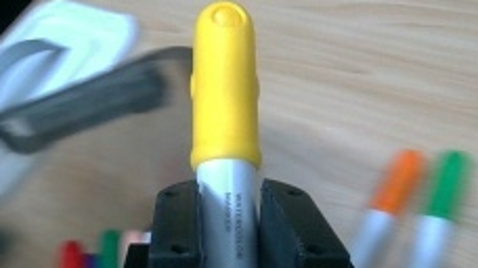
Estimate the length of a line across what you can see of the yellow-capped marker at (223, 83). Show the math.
Physical span ~ 1.9 cm
Edges: (191, 83), (256, 83)
Span in the image = 256 - 191 = 65 px
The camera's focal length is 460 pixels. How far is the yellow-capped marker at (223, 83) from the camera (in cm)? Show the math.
Distance from the camera = focal length * physical span / span in the image = 460 * 1.9 / 65 = 13.4 cm
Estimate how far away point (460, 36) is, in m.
0.31
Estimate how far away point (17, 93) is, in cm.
44.6
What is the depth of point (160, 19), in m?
0.44
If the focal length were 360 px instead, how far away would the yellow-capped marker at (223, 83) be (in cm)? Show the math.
Distance from the camera = focal length * physical span / span in the image = 360 * 1.9 / 65 = 10.5 cm
